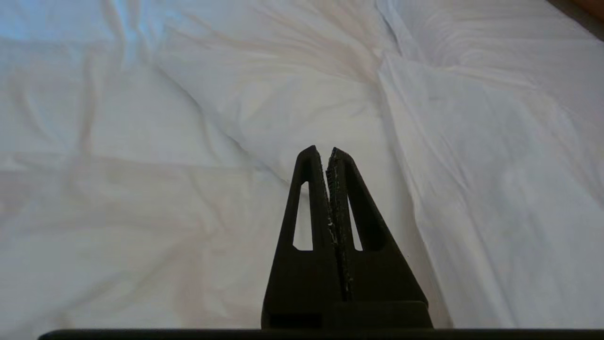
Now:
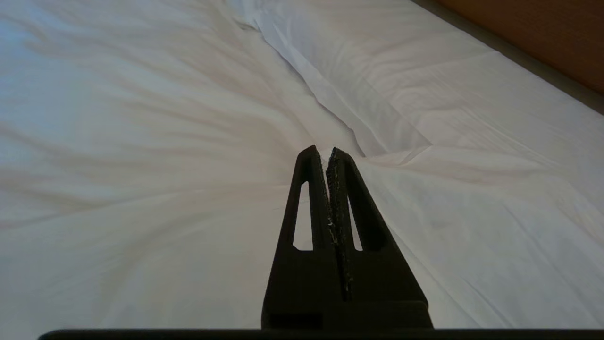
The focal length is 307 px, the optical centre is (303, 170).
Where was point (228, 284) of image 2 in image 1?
[303, 117]
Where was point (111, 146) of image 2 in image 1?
[254, 43]
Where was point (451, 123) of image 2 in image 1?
[522, 79]
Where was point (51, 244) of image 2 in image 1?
[214, 79]
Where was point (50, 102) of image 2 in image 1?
[225, 16]
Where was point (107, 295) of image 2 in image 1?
[236, 106]
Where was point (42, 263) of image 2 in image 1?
[208, 86]
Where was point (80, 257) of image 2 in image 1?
[227, 87]
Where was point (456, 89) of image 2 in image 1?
[544, 57]
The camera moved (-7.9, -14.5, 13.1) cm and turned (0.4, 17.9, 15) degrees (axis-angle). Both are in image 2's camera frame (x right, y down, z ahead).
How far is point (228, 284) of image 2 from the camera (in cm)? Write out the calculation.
Match in image 1: (303, 117)
Lens distortion: small
Corrected for the turn = (303, 117) rotated by (-0.4, -17.9, -15) degrees = (190, 131)
Disparity in y = 131 - 284 = -153 px
Pixels from centre = 131 - 170 = -39 px
Depth = (focal length * move down - pixels from centre * move ahead) / disparity = (307 * (-14.5) - (-39) * 13.1) / (-153) = (-4451.5 - (-510.9)) / (-153) = -3940.6 / (-153) = 25.8 cm
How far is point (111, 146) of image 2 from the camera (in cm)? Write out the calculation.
Match in image 1: (254, 43)
Lens distortion: small
Corrected for the turn = (254, 43) rotated by (-0.4, -17.9, -15) degrees = (111, 62)
Disparity in y = 62 - 146 = -84 px
Pixels from centre = 62 - 170 = -108 px
Depth = (focal length * move down - pixels from centre * move ahead) / disparity = (307 * (-14.5) - (-108) * 13.1) / (-84) = (-4451.5 - (-1414.8)) / (-84) = -3036.7 / (-84) = 36.2 cm
